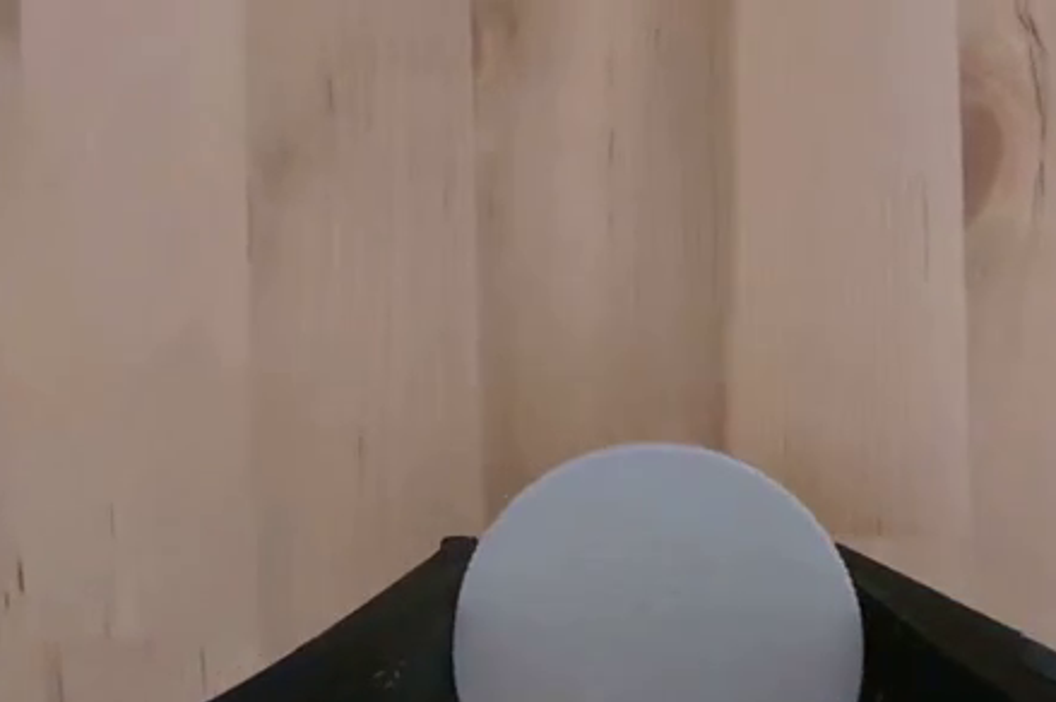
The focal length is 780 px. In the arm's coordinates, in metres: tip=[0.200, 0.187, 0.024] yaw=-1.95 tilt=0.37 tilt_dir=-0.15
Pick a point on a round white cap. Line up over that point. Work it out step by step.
Round white cap: pixel (655, 645)
Going straight down, the gripper lands at: (655, 566)
Offset right in the image ≈ 0.001 m
Offset up in the image ≈ -0.004 m
Image right, in the arm's axes = (cos(yaw), sin(yaw)) = (cos(-1.95), sin(-1.95)) = (-0.370, -0.929)
Image up, in the arm's axes = (-sin(yaw), cos(yaw)) = (0.929, -0.370)
Move = offset right * image right + offset up * image up = 0.001 * (-0.370, -0.929) + (-0.004) * (0.929, -0.370) = (-0.004, 0.001) m
Goal = tip + move = (0.200, 0.187) + (-0.004, 0.001) = (0.196, 0.188) m
Length of the move = sqrt((-0.004)^2 + 0.001^2) = 0.004 m
Already lined up (within 0.02 m)? 0.004 < 0.02, so yes
